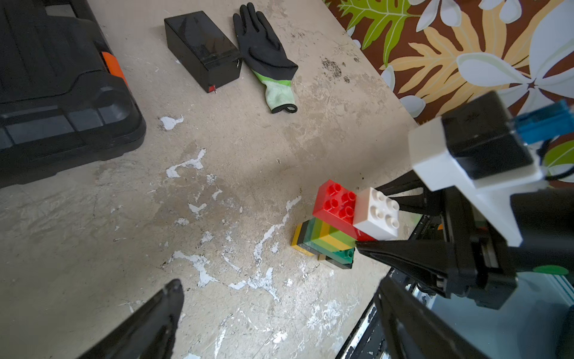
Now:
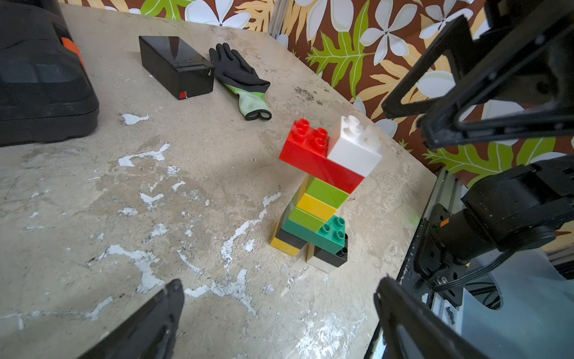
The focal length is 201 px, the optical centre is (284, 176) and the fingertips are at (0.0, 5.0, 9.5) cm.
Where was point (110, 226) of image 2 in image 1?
[171, 235]
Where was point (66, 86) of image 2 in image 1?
[123, 122]
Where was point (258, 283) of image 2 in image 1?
[281, 278]
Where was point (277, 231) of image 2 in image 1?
[297, 239]
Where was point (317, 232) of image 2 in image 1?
[331, 252]
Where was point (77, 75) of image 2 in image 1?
[130, 109]
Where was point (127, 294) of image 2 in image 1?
[191, 288]
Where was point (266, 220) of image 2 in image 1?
[288, 224]
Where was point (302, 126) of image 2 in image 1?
[334, 190]
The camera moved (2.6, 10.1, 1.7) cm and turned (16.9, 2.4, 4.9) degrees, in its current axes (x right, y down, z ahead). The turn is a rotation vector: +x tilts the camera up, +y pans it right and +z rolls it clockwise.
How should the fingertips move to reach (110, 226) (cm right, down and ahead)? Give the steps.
In image 1: (171, 235)
Lens distortion: small
Corrected for the turn = (171, 235) rotated by (-16.9, -2.4, -4.9) degrees = (150, 323)
Disparity in y = 323 − 226 = 97 px
Pixels from centre = 323 − 176 = 147 px
Depth = (focal length × move down − pixels from centre × move ahead) / disparity = (201 × 10.1 − 147 × 1.7) / 97 = (2030.1 − 249.9) / 97 = 1780.2 / 97 = 18.4 cm
Right of the camera ≈ -15.9 cm
Down from the camera ≈ 4.3 cm
From the fingertips = (right, down, depth) − fingertips = (-15.9, 4.3, 18.4) − (0.0, 5.0, 9.5) = (-15.9, -0.7, 8.9) cm
Between the fingers? no
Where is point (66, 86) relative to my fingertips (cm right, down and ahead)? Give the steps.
In image 1: (123, 122)
Lens distortion: small
Corrected for the turn = (123, 122) rotated by (-16.9, -2.4, -4.9) degrees = (111, 196)
Disparity in y = 196 − 86 = 110 px
Pixels from centre = 196 − 176 = 20 px
Depth = (focal length × move down − pixels from centre × move ahead) / disparity = (201 × 10.1 − 20 × 1.7) / 110 = (2030.1 − 34) / 110 = 1996.1 / 110 = 18.1 cm
Right of the camera ≈ -19.7 cm
Down from the camera ≈ -7.6 cm
From the fingertips = (right, down, depth) − fingertips = (-19.7, -7.6, 18.1) − (0.0, 5.0, 9.5) = (-19.7, -12.6, 8.6) cm
Between the fingers? no
